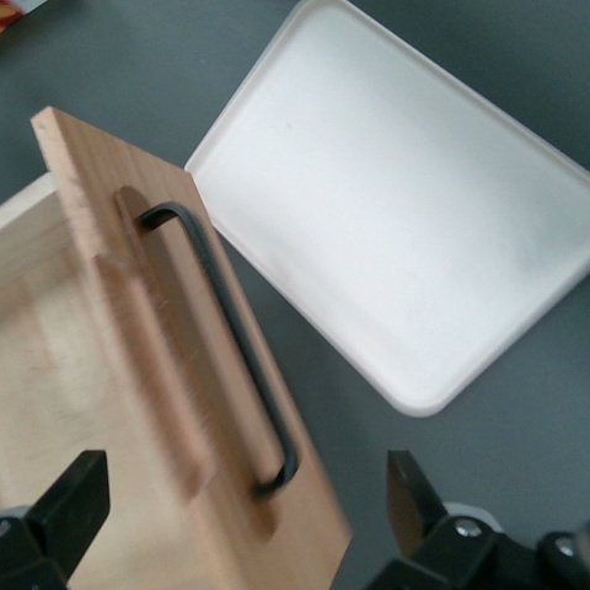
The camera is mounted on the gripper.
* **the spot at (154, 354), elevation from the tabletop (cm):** 32
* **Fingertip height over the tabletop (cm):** 35
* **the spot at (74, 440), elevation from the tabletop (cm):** 22
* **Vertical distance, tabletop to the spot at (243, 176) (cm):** 0
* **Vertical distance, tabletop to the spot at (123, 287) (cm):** 32
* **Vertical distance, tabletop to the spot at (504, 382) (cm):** 0
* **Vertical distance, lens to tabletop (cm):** 49
